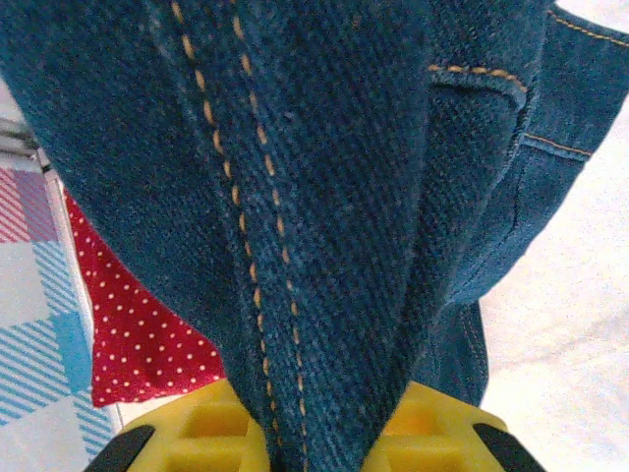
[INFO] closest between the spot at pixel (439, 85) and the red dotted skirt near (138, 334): the spot at pixel (439, 85)
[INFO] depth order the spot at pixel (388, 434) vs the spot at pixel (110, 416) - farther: the spot at pixel (110, 416)
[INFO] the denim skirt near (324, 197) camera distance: 2.0 in
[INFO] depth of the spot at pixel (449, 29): 2.4 in
